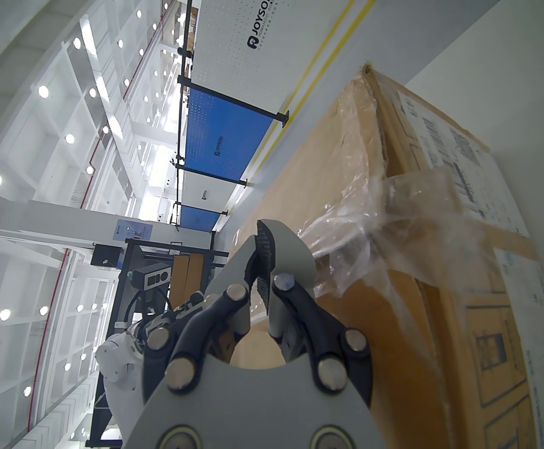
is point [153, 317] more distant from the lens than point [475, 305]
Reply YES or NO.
YES

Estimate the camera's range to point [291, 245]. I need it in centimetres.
It's 9.6 cm away.

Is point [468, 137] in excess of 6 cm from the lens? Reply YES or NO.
YES

